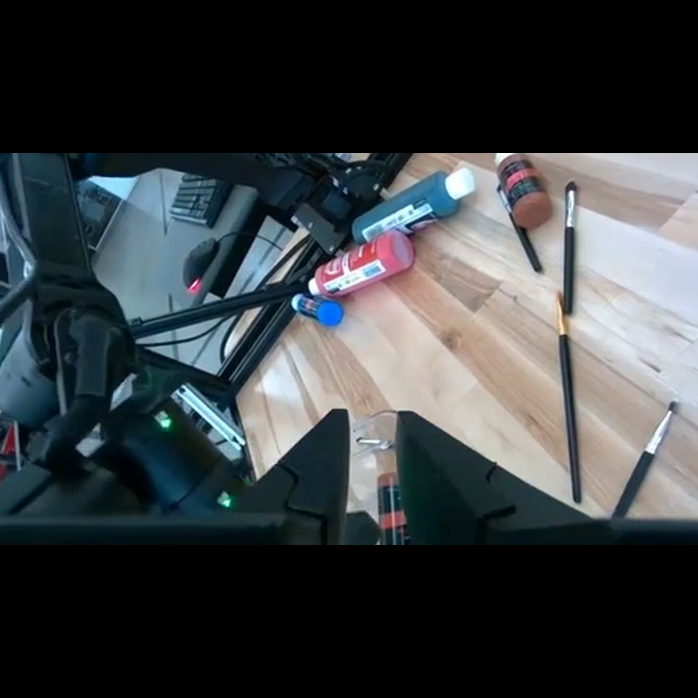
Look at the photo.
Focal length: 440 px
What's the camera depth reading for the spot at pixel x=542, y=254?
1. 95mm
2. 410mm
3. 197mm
2. 410mm
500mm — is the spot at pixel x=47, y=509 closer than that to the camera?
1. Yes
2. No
1. Yes
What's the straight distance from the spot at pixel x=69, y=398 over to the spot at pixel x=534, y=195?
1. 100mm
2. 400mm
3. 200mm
2. 400mm
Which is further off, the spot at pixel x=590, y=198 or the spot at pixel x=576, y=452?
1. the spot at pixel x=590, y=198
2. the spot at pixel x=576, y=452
1. the spot at pixel x=590, y=198
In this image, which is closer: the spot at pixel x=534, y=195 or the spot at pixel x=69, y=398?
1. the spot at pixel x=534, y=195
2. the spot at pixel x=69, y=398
2. the spot at pixel x=69, y=398
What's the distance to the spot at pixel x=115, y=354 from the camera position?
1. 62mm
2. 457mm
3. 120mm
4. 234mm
4. 234mm
